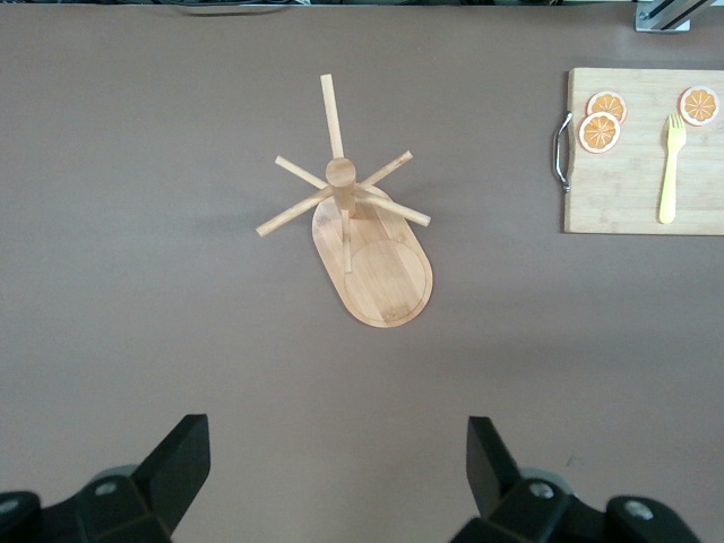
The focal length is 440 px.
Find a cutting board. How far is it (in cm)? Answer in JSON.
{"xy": [614, 197], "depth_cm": 63.7}
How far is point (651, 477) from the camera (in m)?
0.675
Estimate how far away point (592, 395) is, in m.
0.666
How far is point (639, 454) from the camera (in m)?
0.673
